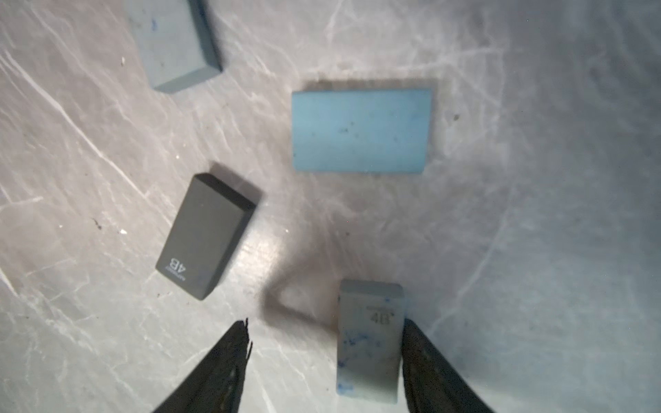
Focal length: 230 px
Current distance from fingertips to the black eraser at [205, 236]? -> approximately 0.060 m
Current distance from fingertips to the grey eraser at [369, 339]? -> approximately 0.018 m
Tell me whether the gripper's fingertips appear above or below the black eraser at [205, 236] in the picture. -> below
